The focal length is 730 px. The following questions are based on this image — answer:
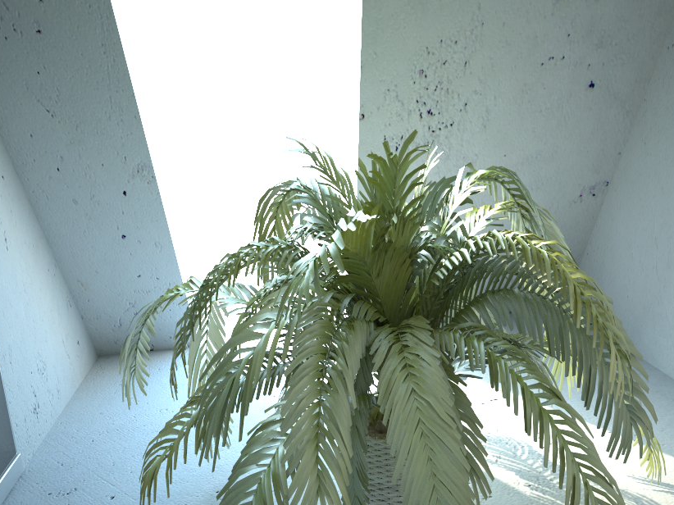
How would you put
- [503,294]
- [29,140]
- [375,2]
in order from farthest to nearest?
[29,140], [375,2], [503,294]

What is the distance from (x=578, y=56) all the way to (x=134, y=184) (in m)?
1.45

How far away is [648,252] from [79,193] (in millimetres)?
1891

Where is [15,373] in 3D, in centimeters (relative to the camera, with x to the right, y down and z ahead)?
(-93, 35, 209)

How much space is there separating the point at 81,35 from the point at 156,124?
55 cm

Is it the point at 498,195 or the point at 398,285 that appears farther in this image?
the point at 498,195

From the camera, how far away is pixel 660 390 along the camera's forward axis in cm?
227

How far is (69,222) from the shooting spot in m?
2.46

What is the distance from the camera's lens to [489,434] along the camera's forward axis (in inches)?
81.2

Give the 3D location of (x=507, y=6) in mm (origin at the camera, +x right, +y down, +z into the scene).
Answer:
(481, -693, 2075)

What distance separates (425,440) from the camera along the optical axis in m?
1.16

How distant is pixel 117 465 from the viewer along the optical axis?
6.73 feet

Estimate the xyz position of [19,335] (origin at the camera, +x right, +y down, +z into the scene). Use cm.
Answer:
(-95, 25, 215)

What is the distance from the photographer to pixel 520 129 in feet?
7.93

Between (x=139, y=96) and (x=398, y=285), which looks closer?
(x=398, y=285)

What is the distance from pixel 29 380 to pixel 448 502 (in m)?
1.53

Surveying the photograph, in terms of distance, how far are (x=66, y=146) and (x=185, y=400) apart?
0.93 meters

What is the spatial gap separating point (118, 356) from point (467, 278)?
6.58 feet

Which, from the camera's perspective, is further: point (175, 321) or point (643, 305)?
point (175, 321)

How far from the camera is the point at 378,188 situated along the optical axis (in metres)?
1.38

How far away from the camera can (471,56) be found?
2.18 meters

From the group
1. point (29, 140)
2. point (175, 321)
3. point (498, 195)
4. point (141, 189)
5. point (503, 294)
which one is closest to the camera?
point (503, 294)

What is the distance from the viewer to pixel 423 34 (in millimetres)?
2106
